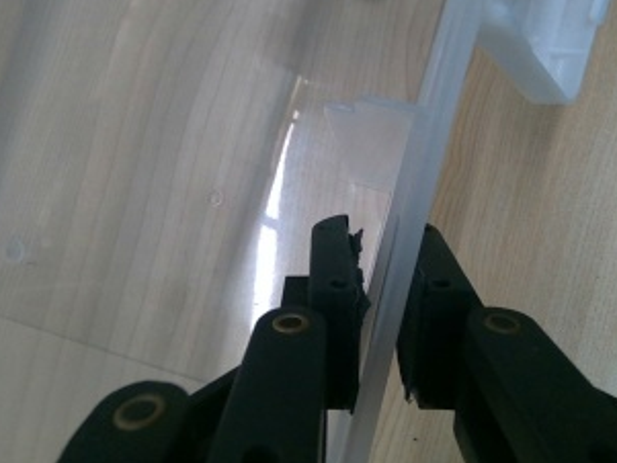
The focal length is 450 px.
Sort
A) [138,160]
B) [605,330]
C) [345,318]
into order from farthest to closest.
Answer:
[138,160] > [605,330] > [345,318]

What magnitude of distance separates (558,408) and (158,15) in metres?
0.198

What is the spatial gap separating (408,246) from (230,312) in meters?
0.108

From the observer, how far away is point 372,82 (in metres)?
0.170

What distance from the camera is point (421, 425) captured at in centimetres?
16.3

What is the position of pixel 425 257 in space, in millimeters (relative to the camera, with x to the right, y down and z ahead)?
(23, 5, 87)

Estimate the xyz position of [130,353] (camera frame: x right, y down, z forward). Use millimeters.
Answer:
(-71, 49, 180)

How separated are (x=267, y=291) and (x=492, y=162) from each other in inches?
3.92

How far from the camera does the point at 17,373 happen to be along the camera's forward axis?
18.6cm

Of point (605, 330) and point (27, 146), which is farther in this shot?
point (27, 146)

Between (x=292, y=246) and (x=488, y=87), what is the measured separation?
0.098 m

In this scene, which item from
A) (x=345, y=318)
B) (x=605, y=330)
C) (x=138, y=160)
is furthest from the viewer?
(x=138, y=160)

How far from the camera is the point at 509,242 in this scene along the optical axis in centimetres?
16.3

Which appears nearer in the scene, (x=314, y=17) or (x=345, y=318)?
(x=345, y=318)

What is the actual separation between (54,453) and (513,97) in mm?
230

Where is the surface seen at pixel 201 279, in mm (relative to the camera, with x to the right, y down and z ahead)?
(-42, 19, 177)

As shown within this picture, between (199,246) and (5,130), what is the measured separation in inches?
3.96

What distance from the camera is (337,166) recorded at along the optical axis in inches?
6.79

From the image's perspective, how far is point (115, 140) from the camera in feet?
0.608

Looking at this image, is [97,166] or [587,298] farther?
[97,166]

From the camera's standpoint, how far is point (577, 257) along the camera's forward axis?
0.160 meters

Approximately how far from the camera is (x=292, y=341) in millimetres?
70

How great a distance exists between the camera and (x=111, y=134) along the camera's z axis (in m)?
0.186
